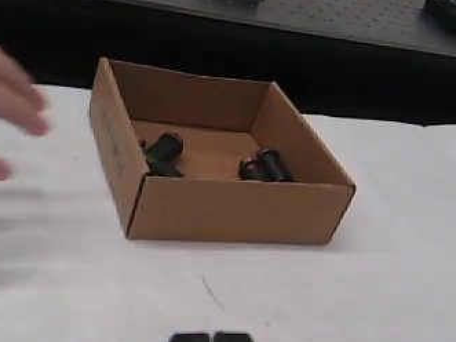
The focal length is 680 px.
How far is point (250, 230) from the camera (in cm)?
43.8
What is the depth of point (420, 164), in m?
0.63
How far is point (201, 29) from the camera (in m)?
0.64
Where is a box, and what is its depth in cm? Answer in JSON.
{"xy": [225, 117], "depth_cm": 56.1}
